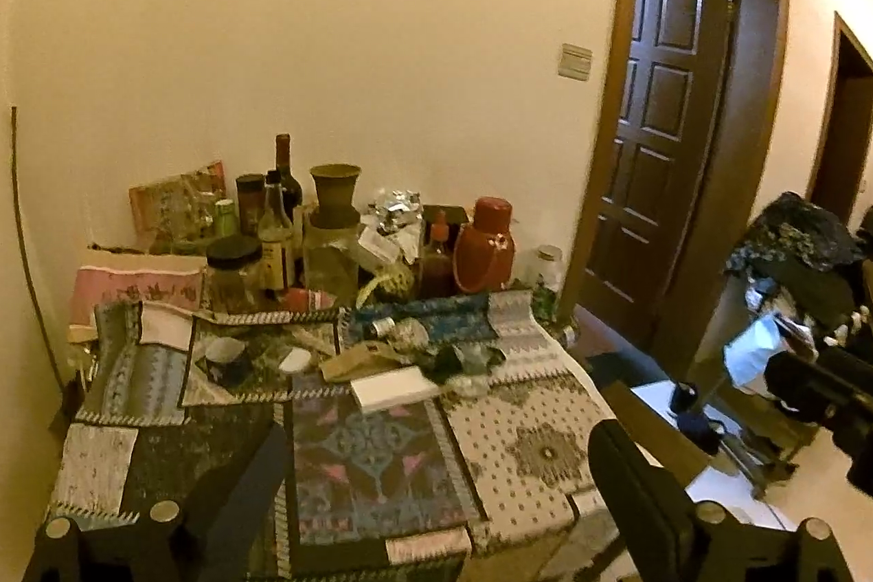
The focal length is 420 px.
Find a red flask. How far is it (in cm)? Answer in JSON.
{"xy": [487, 245], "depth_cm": 68.7}
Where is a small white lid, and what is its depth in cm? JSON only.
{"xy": [295, 359], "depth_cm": 59.2}
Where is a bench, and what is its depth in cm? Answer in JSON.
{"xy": [527, 460], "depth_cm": 47.6}
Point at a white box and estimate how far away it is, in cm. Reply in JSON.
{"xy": [394, 389], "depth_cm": 54.3}
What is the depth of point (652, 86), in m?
1.512
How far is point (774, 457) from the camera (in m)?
1.213
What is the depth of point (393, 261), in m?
0.796
